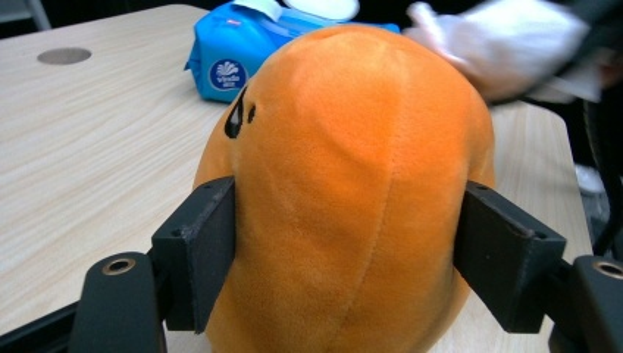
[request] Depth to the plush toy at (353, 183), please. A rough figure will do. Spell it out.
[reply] seven centimetres
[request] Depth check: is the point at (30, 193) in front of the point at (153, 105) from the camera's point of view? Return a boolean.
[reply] true
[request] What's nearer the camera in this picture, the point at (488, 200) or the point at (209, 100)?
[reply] the point at (488, 200)
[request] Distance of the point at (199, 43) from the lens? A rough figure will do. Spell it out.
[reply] twenty-seven centimetres
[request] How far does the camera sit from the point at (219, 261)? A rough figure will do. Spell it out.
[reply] eight centimetres
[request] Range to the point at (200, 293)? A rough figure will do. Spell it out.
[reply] seven centimetres
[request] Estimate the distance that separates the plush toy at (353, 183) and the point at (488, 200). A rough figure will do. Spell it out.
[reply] four centimetres
